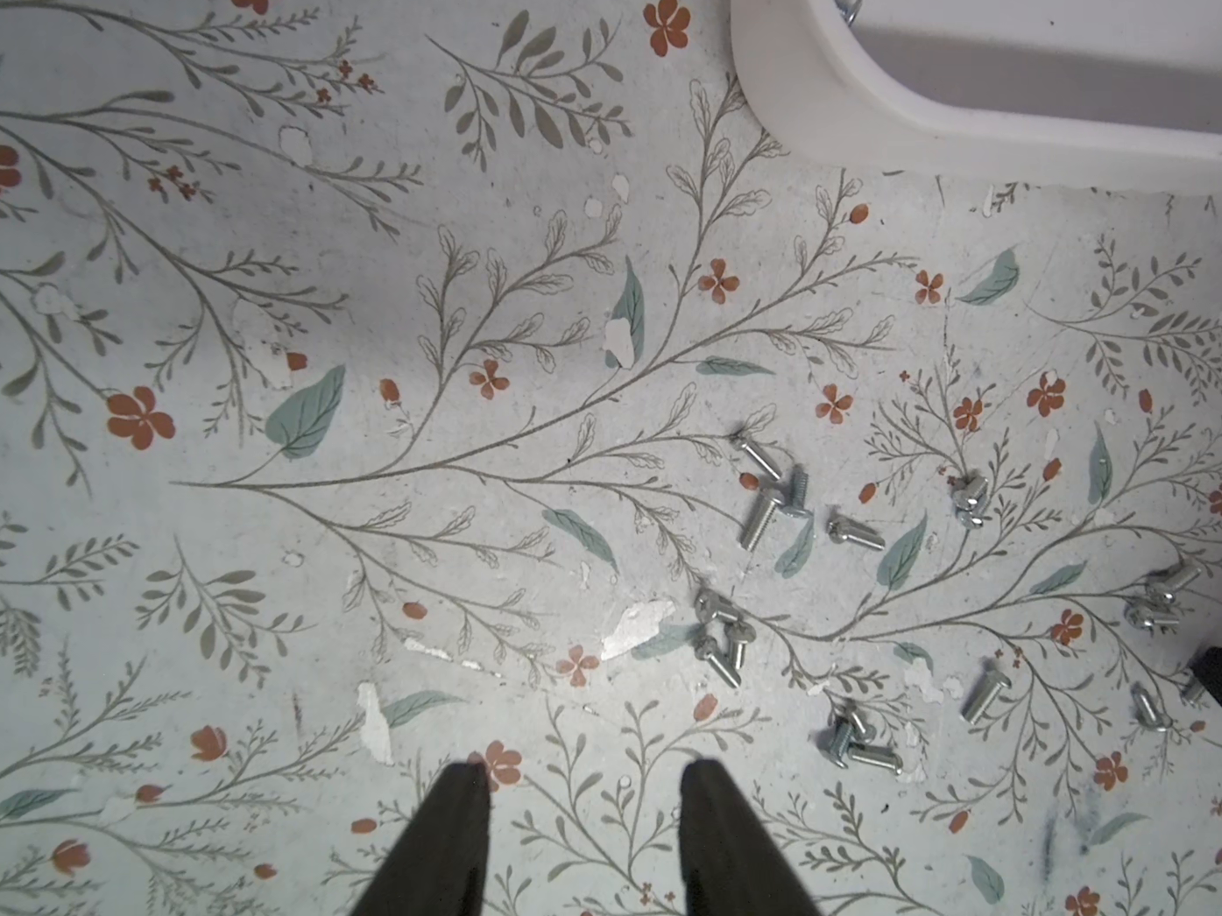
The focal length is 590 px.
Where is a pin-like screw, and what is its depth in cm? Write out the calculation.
Position in the image: (749, 447)
Edge pixels: (735, 434), (783, 479)
Span in pixels = √((783 - 735)² + (479 - 434)²) = 66 px
Real span ≈ 2.4 cm
Distance = focal length · real span / span in pixels = 590 · 2.4 / 66 = 21.5 cm
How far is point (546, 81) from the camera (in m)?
0.190
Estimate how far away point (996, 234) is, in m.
0.219
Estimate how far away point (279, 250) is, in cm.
18.4
